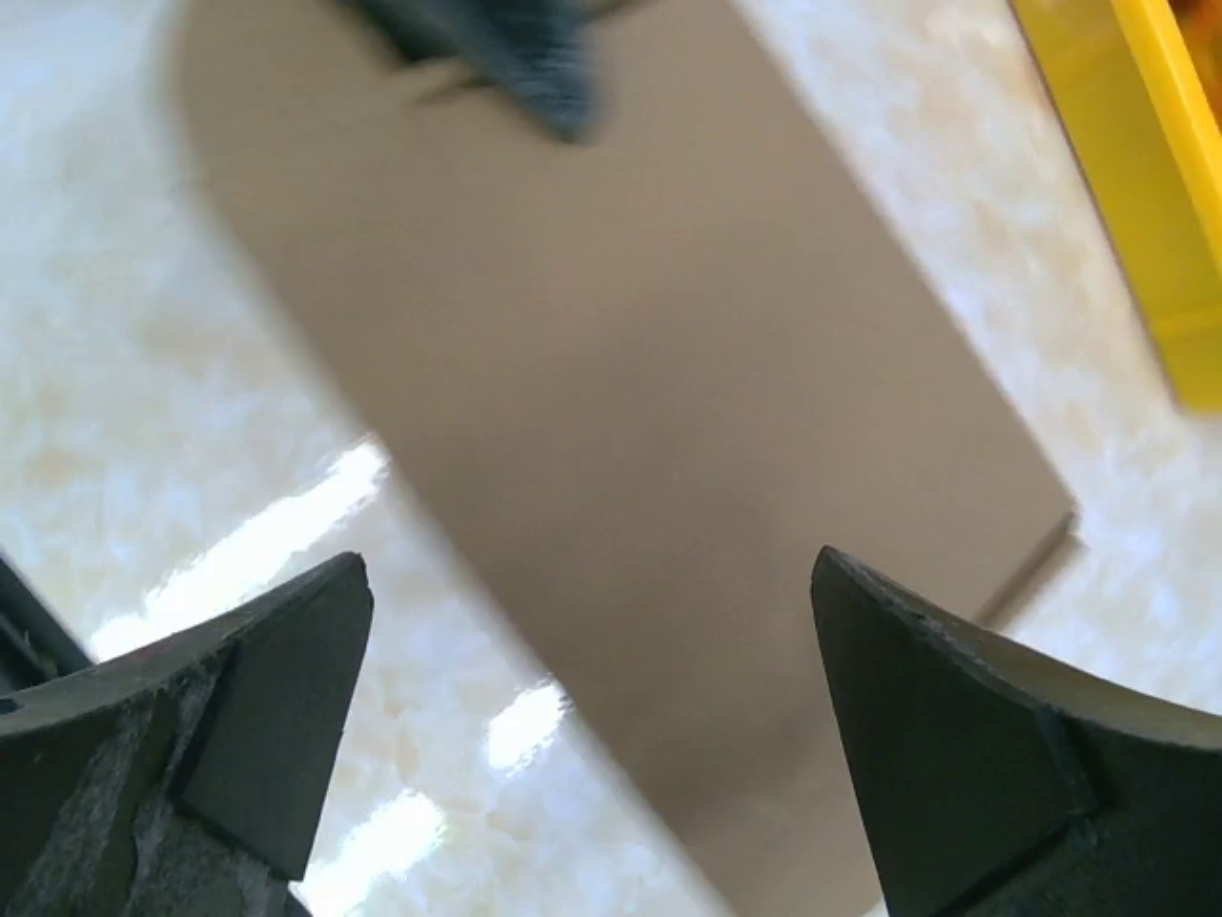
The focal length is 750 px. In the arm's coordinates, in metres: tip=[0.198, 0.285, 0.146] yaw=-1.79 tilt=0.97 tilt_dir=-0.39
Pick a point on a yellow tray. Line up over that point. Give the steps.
Yellow tray: at (1114, 58)
Spot straight below the gripper: (507, 546)
Offset right in the picture ≈ 0.234 m
Offset up in the picture ≈ 0.199 m
Picture right, in the arm's axes = (cos(yaw), sin(yaw)) = (cos(-1.79), sin(-1.79)) = (-0.217, -0.976)
Picture up, in the arm's axes = (-sin(yaw), cos(yaw)) = (0.976, -0.217)
Move = offset right · picture right + offset up · picture up = 0.234 · (-0.217, -0.976) + 0.199 · (0.976, -0.217) = (0.143, -0.272) m
New position = tip + move = (0.198, 0.285) + (0.143, -0.272) = (0.341, 0.013) m
Distance to move = √(0.143² + (-0.272)²) = 0.307 m
Lined up before the move (within 0.02 m)? 0.307 ≥ 0.02, so no
